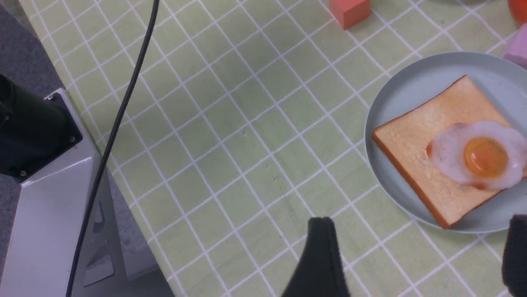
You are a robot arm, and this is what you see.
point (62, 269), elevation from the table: 0.016 metres
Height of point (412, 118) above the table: 0.025 metres
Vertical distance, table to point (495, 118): 0.024 metres
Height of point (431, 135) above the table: 0.030 metres
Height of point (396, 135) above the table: 0.027 metres
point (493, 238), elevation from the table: 0.000 metres
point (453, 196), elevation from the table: 0.033 metres
